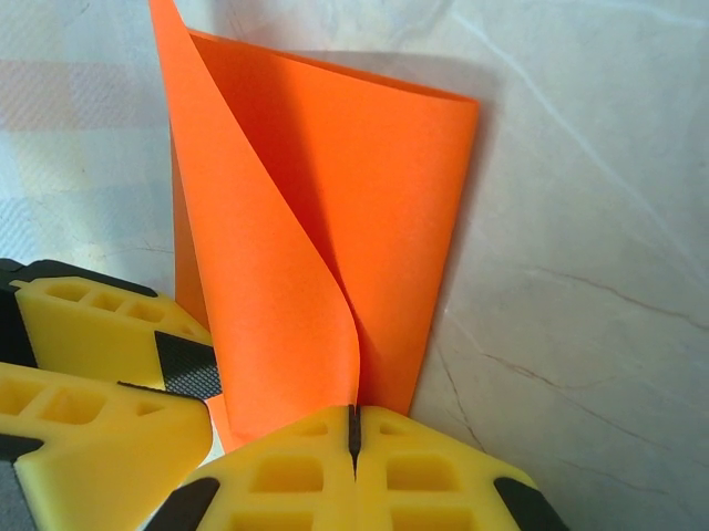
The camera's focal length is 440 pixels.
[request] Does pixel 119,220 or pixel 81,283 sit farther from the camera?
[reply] Farther: pixel 119,220
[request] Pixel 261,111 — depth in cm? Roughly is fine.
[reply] Looks like 8 centimeters.
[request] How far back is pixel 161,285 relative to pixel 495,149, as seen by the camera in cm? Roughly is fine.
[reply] Approximately 10 centimeters.
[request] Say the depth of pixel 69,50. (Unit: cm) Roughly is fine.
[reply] Maybe 16 centimeters.
